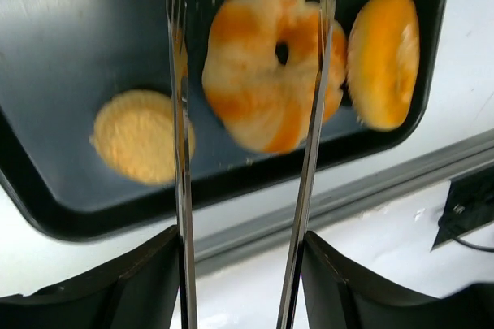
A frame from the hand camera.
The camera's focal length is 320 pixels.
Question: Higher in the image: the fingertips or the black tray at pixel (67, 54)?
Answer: The black tray at pixel (67, 54)

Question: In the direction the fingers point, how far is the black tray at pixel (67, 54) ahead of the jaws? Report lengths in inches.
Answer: Approx. 4.4 inches

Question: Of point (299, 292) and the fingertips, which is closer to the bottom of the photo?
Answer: Point (299, 292)

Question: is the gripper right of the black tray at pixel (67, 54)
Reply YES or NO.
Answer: YES

